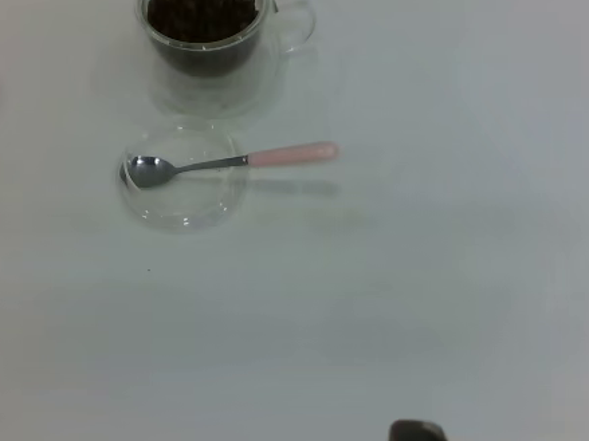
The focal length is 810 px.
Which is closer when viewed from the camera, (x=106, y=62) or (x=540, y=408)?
(x=540, y=408)

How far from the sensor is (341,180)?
1.815 ft

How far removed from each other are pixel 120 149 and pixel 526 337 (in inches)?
11.59

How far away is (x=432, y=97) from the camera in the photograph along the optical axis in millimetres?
590

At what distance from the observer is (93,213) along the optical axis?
53.7 centimetres

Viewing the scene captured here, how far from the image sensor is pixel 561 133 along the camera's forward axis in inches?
22.62

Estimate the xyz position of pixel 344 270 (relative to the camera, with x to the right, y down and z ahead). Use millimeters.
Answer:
(32, 32, 517)

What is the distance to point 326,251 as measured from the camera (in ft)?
1.72

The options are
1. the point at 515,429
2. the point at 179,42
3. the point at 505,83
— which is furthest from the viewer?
the point at 505,83

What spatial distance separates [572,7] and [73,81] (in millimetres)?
377

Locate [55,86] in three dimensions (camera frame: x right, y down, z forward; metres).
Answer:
(-0.172, -0.097, 0.592)

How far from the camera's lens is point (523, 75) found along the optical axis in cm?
60.1

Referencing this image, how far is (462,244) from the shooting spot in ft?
1.73

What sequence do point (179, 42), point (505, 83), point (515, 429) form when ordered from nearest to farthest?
point (515, 429) < point (179, 42) < point (505, 83)

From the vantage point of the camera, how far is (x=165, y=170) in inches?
21.80

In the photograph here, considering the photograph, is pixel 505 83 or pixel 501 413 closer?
pixel 501 413

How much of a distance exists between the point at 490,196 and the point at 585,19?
18.1 centimetres

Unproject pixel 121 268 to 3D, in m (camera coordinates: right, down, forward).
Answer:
(-0.110, 0.031, 0.516)

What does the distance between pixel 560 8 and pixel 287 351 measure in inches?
13.69

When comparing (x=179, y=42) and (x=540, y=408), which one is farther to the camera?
(x=179, y=42)

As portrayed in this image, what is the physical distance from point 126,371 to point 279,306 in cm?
10.1

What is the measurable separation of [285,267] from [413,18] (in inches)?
9.24

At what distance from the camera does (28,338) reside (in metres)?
0.49
